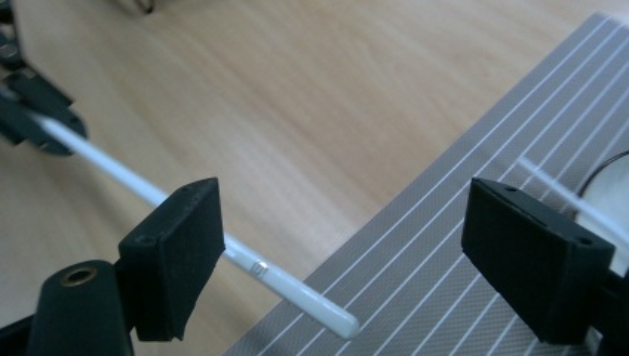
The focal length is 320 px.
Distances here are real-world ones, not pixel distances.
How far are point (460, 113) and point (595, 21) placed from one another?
0.632 ft

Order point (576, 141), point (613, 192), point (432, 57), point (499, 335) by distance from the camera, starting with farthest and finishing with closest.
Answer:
point (432, 57) → point (576, 141) → point (613, 192) → point (499, 335)

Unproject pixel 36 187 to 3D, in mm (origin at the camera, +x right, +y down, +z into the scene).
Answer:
(-170, 6, 196)

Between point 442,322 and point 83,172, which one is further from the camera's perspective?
point 83,172

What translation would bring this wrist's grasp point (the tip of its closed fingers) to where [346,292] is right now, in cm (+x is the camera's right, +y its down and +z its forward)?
(0.9, 5.5, 6.0)

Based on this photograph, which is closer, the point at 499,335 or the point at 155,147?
the point at 499,335

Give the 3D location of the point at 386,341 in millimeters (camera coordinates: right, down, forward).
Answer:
(36, 82, 161)

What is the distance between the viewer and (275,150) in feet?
0.71

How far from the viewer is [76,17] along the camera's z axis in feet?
0.91

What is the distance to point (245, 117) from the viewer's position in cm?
22.8

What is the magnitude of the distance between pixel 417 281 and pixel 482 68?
18.7 cm

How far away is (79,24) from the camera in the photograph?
0.896ft

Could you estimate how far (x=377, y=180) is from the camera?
0.21 m

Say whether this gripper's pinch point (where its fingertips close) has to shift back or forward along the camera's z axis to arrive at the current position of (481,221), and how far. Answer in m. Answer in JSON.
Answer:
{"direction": "back", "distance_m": 0.025}

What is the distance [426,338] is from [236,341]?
0.312 ft

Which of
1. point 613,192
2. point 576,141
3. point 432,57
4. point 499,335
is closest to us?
point 499,335

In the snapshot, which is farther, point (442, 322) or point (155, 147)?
point (155, 147)

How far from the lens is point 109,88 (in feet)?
0.78

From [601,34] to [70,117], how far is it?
0.41 m

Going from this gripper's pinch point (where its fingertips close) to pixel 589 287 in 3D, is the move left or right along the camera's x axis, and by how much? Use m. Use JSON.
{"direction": "right", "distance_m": 0.046}

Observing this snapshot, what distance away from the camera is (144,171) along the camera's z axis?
205 millimetres

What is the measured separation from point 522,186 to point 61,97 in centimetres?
26.8

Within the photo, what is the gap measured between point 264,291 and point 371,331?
5.9cm

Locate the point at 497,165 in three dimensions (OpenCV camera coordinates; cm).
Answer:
(12.3, -0.8, 21.5)

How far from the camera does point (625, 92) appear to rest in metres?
0.25

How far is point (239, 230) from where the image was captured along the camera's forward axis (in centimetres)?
18.7

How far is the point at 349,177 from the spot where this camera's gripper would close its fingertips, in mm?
96
